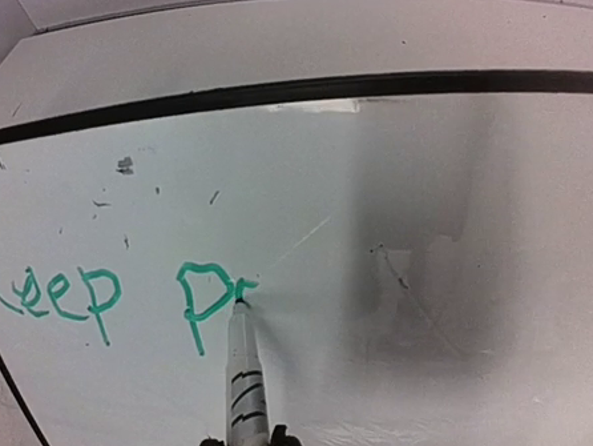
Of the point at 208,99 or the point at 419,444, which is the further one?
the point at 419,444

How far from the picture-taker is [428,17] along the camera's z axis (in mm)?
445

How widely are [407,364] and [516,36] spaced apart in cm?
39.5

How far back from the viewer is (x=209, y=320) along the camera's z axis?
15.2cm

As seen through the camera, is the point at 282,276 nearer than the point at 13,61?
Yes

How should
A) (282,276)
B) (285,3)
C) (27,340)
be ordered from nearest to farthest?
(282,276) < (27,340) < (285,3)

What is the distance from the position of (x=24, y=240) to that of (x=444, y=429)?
176 mm

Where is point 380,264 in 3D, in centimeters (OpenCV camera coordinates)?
(2.4, 1.2, 13.0)

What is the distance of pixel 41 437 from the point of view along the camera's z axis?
219mm

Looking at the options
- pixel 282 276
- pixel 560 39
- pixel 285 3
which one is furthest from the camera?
pixel 285 3

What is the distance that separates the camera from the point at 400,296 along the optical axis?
0.438 feet

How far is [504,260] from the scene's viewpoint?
0.12 m

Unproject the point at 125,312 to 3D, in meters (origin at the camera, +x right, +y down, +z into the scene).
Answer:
(-0.063, 0.033, 0.159)

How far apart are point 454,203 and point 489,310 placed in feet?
0.12

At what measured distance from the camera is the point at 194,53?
489 millimetres

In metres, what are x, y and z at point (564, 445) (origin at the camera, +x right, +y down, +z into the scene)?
(0.109, 0.086, 0.147)

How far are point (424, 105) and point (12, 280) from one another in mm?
171

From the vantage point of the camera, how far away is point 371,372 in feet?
0.48

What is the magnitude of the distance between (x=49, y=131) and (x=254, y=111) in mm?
71

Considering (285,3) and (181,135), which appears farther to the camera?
(285,3)

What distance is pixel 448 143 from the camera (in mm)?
112

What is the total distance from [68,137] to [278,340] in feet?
0.32

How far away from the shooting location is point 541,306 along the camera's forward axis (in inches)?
4.96
